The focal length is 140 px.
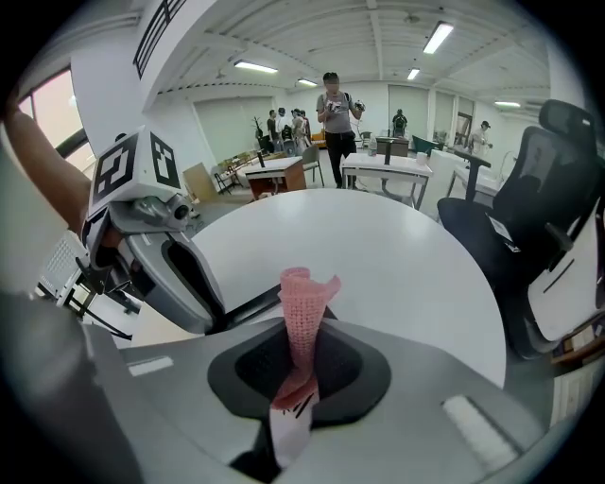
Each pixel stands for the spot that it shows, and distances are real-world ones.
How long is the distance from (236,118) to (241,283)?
5.043 m

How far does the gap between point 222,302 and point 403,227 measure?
10.05 inches

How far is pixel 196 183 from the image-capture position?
8.349 ft

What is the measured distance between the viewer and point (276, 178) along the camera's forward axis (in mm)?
1741

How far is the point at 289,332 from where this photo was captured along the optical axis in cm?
8.3

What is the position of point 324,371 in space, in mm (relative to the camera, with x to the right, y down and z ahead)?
(15, 83, 77)

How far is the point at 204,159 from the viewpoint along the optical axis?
108.75 inches

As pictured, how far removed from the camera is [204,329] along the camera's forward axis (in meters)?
0.098

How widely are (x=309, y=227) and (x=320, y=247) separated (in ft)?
0.158

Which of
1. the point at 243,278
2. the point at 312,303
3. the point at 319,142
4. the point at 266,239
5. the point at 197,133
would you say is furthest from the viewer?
the point at 319,142

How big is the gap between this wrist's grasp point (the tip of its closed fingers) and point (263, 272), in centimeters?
8.1

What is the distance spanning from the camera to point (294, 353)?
0.285 ft

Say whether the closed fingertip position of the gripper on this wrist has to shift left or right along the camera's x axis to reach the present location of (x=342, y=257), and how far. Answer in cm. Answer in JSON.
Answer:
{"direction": "right", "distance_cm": 5.6}

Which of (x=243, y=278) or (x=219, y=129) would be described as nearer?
(x=243, y=278)

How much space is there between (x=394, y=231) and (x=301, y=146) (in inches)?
181.79

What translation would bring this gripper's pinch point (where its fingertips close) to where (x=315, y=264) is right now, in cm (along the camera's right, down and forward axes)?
(2.3, -3.2, 6.3)

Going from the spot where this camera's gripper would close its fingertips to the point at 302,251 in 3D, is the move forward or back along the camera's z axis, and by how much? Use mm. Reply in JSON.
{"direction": "forward", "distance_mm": 80}

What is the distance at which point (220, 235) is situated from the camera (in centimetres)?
25.1

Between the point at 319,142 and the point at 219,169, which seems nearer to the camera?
the point at 219,169

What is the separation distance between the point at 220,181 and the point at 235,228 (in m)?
3.634

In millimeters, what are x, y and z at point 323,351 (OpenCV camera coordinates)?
(14, 67, 79)

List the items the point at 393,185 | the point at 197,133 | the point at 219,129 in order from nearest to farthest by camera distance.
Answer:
the point at 393,185 < the point at 197,133 < the point at 219,129

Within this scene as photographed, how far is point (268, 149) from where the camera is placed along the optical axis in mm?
4028

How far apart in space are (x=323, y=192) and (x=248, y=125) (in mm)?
5084

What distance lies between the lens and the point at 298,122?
326.1 cm

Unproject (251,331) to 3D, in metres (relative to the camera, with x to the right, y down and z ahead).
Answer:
(-0.030, 0.051, 0.077)

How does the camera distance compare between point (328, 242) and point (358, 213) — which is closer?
point (328, 242)
